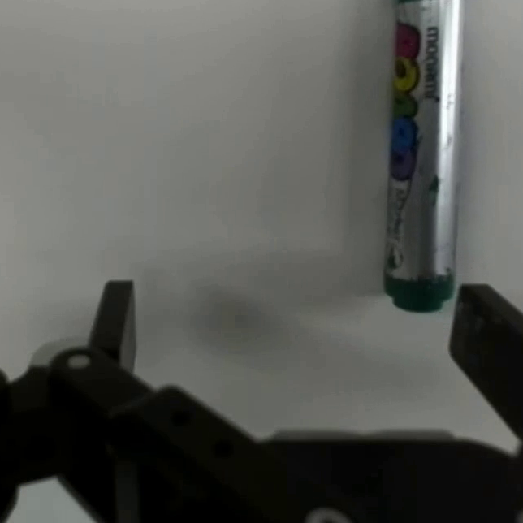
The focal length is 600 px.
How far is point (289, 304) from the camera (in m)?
0.19
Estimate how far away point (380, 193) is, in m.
0.18
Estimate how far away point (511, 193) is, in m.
0.18
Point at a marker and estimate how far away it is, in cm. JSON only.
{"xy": [426, 141], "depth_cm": 16.0}
